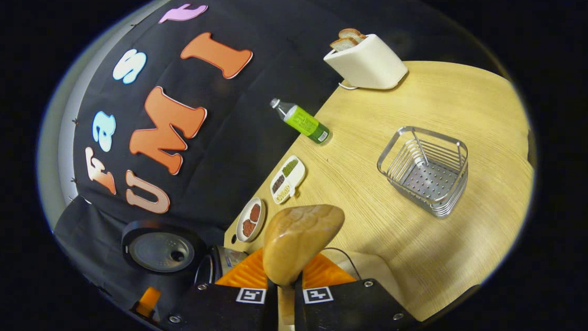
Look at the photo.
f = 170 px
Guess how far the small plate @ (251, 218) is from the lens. 23.4 inches
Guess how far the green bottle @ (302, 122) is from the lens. 16.9 inches
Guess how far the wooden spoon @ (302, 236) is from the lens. 2.9 inches
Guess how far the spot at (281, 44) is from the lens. 19.9 inches
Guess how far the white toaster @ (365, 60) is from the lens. 11.4 inches
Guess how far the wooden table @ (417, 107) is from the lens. 10.3 inches
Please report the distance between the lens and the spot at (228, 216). 32.2 inches
